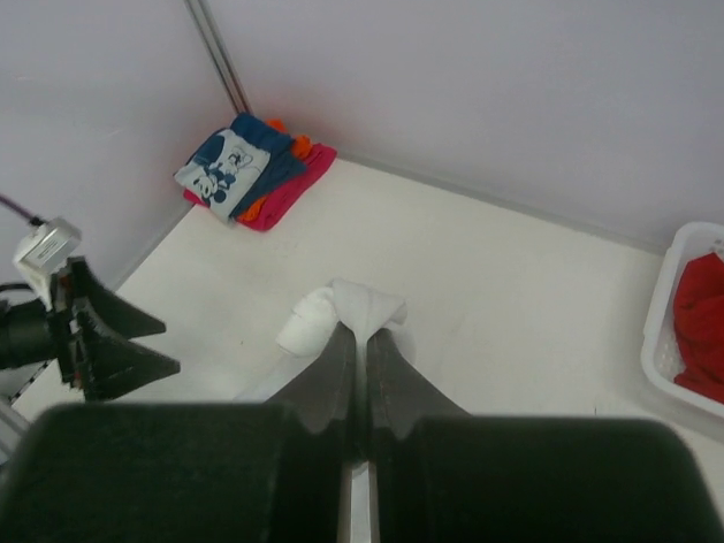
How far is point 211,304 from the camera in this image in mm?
795

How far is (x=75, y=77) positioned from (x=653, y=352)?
92.5 cm

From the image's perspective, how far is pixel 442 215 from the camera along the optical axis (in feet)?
2.729

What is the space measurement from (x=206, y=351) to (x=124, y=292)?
0.234 metres

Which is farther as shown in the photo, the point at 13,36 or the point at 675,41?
the point at 13,36

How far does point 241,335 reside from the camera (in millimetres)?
749

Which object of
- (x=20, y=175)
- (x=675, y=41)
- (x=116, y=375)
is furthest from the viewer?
(x=20, y=175)

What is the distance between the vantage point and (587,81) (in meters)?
0.600

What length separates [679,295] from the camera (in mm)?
609

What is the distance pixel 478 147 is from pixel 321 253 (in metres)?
0.332

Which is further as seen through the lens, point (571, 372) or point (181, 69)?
point (181, 69)

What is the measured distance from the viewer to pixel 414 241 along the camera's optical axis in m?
0.807

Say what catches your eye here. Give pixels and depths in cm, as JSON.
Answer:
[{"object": "pinched cloth", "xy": [344, 311], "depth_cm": 13.9}]

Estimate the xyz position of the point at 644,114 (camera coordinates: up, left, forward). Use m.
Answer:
(0.209, -0.375, 0.594)

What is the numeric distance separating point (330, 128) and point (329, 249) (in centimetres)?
27.9

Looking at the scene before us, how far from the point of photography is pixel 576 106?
0.633 m

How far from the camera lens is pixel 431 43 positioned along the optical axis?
674 mm

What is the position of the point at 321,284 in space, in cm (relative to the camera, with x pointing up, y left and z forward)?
(-2.3, 7.0, 78.3)
